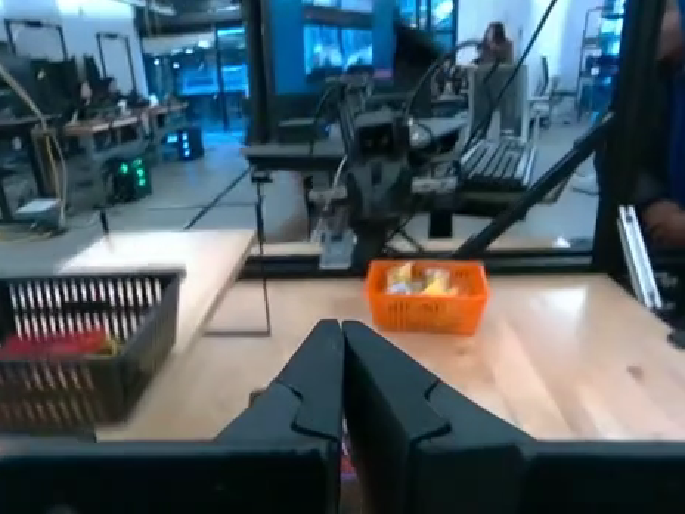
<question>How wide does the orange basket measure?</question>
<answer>Around 14.7 cm across.</answer>
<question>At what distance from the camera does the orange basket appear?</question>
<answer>61.0 cm, roughly.</answer>
